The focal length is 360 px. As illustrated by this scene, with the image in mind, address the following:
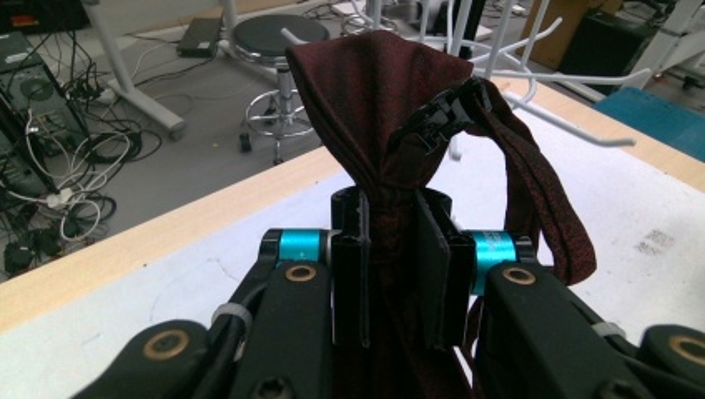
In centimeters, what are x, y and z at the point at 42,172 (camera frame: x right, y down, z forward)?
(-103.5, -9.2, 119.3)

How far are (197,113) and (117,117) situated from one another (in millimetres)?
320

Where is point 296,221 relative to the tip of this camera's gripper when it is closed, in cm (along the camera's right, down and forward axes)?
(-7.0, 1.7, 27.8)

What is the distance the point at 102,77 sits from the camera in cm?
165.5

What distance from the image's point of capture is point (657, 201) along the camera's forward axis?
0.446m

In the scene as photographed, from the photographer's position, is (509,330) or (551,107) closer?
(509,330)

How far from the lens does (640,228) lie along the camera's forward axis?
16.27 inches

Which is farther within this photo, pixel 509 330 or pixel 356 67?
pixel 356 67

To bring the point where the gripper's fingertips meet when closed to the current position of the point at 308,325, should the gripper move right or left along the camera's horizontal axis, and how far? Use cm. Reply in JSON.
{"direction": "left", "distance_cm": 1.7}

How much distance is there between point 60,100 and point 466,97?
5.314ft

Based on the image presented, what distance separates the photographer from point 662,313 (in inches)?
13.43

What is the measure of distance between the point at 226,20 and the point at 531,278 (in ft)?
6.182

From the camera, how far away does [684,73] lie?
2065 mm

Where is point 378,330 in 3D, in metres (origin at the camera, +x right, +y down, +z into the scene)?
(0.007, 0.036, 0.099)

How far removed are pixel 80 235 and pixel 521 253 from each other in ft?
4.482

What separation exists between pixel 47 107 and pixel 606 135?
1.625 m

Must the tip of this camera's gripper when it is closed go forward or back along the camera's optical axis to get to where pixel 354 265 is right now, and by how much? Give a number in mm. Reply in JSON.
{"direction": "back", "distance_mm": 32}

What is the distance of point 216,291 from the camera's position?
330mm

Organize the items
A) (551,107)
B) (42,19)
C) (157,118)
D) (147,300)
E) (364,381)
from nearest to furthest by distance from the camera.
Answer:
1. (364,381)
2. (147,300)
3. (551,107)
4. (157,118)
5. (42,19)

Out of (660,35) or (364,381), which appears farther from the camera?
(660,35)

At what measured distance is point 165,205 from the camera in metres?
1.233

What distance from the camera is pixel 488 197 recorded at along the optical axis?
43.5 centimetres

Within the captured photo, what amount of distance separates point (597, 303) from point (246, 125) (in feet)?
4.745

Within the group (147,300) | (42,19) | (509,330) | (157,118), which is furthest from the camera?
(42,19)

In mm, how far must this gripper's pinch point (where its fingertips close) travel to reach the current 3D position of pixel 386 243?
10

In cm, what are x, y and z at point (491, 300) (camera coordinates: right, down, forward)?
(2.7, 2.0, 7.0)

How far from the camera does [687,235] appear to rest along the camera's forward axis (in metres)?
0.411
